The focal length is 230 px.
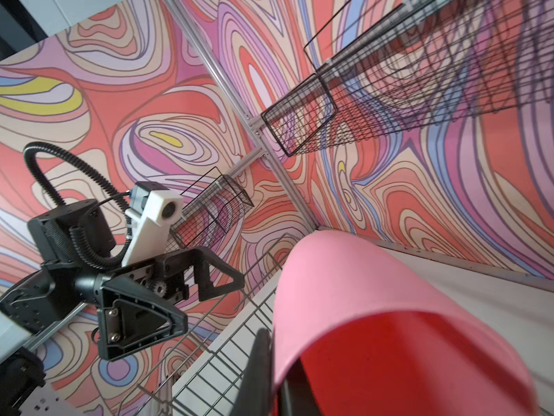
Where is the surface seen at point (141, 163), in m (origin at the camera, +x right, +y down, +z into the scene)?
(-0.427, -0.131, 0.716)

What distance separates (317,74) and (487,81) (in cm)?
25.6

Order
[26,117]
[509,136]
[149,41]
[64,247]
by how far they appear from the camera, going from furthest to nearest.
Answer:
[149,41] → [26,117] → [509,136] → [64,247]

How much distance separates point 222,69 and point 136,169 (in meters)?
0.424

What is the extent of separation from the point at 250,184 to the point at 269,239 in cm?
21.8

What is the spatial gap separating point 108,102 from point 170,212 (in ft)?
2.082

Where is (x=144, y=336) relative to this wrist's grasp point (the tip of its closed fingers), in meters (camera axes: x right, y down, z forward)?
(-0.115, 0.058, 0.111)

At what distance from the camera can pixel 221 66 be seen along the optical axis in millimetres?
791

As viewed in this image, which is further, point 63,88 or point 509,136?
point 63,88

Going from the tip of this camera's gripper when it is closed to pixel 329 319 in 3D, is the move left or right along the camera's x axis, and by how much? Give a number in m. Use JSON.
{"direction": "right", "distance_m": 0.018}

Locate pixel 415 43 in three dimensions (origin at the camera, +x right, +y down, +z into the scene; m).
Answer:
(0.207, -0.230, 0.354)

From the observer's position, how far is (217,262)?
0.290 m

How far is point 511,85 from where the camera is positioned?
306 mm

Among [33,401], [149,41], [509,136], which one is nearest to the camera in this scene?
[509,136]

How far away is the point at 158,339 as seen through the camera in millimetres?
197

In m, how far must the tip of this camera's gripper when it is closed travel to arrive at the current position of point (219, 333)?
0.885

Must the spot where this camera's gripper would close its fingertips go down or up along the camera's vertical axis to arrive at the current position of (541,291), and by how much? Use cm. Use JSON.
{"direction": "down", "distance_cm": 7.5}

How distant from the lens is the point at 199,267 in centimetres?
30.2

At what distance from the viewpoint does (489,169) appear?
38.2 centimetres

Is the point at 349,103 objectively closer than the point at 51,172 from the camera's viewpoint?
Yes

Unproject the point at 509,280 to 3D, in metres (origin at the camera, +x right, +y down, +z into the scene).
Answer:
(0.425, 0.125, 0.439)

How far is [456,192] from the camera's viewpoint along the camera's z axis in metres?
0.447

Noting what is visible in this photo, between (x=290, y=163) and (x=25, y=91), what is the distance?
0.770m

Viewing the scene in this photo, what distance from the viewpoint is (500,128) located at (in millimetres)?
340

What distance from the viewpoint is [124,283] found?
0.663 feet

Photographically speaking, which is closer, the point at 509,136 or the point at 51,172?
the point at 509,136

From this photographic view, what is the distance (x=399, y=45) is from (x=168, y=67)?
68.1 centimetres
